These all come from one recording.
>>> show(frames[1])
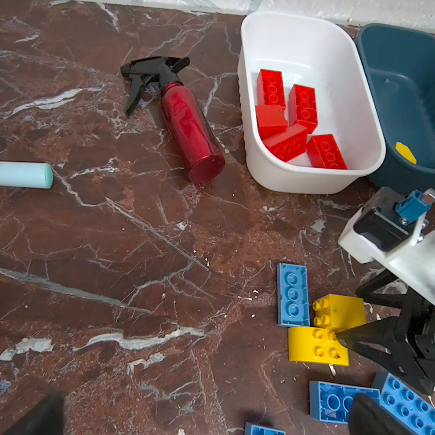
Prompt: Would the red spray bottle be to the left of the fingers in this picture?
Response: yes

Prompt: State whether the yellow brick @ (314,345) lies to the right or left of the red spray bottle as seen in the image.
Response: right

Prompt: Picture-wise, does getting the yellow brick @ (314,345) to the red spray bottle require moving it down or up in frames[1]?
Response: up

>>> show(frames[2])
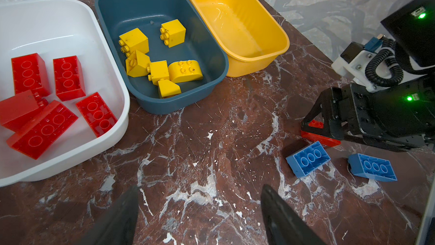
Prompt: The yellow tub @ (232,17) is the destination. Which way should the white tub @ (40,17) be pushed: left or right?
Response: right

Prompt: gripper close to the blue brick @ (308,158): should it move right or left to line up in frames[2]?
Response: right

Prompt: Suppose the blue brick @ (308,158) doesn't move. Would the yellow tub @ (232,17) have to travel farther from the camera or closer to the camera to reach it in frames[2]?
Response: closer

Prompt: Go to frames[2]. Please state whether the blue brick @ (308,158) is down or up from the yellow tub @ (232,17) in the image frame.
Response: down

